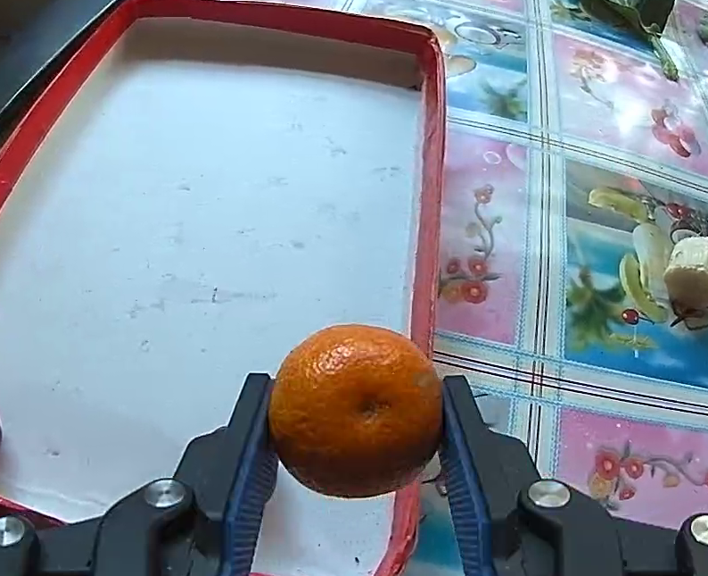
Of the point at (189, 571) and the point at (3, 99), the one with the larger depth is the point at (3, 99).
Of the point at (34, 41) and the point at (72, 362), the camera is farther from the point at (34, 41).
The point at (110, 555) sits 0.062 m from the camera.
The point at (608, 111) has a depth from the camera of 0.321 m.
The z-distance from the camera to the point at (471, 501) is 0.080 m.
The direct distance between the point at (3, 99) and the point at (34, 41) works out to 0.070 m.
